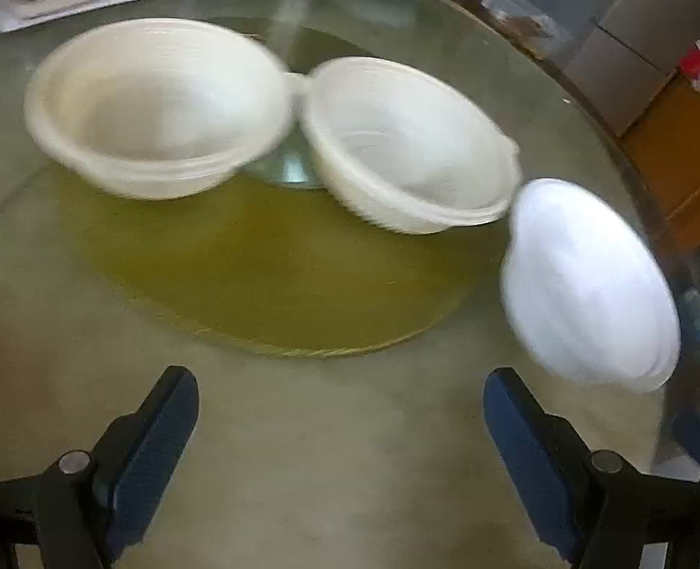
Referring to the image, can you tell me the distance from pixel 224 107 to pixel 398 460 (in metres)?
0.232

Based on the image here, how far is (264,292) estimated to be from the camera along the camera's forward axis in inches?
8.78

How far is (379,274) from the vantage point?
25.7 cm

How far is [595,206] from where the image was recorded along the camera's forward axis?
27.4cm

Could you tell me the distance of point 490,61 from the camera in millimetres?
536

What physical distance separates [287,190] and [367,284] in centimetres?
7.5

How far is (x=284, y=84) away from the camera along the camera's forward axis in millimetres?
223

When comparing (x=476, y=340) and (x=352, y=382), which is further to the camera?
(x=476, y=340)

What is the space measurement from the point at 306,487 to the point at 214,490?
0.145 feet

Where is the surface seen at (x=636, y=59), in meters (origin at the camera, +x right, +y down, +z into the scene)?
(1.061, -0.798, 1.204)

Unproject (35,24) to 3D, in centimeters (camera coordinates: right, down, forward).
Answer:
(-26.6, -21.3, 25.1)

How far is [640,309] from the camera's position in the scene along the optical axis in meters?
0.265

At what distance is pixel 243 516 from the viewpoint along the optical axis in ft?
0.591

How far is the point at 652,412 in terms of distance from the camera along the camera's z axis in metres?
0.315

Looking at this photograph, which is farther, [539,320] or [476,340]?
[476,340]

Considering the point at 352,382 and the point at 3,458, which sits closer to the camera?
the point at 3,458

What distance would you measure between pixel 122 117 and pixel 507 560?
0.349 meters
